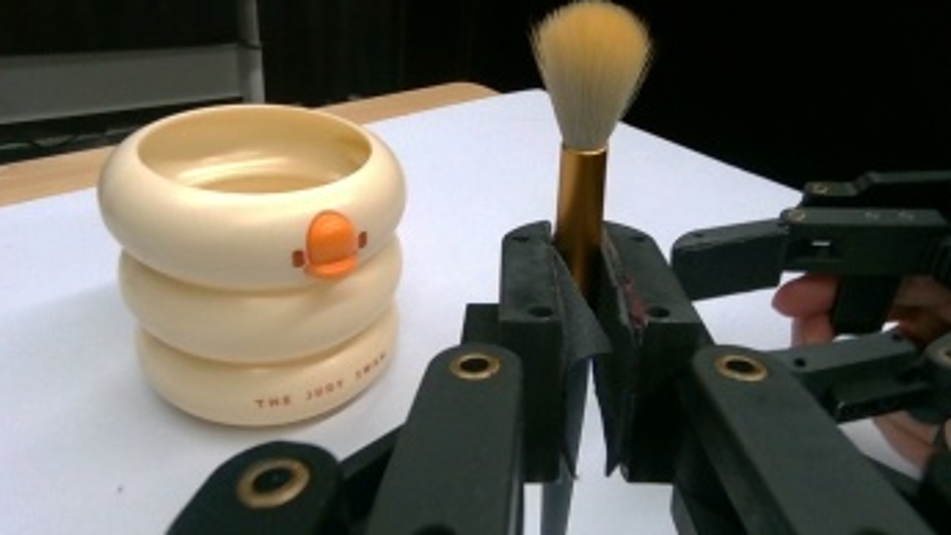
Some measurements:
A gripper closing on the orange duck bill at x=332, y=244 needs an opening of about 17 millimeters.
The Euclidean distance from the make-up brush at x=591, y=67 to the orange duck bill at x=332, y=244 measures 126 millimeters.
